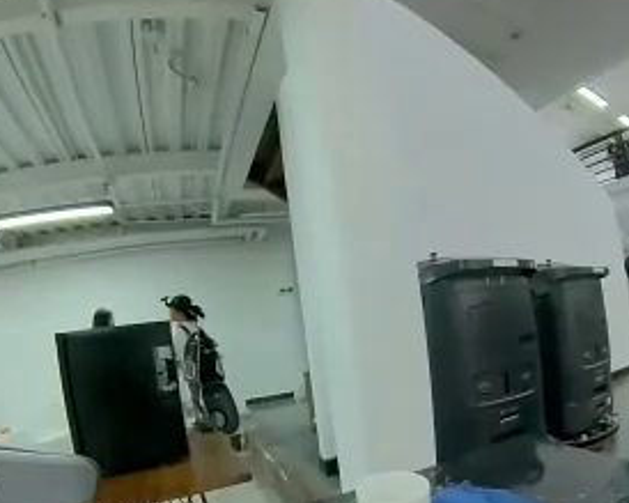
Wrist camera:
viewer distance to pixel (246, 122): 2.53m
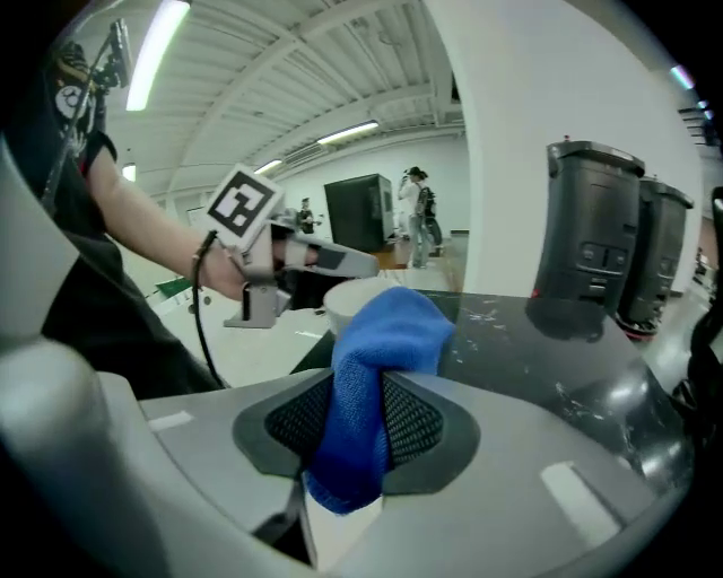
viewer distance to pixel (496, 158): 0.38m
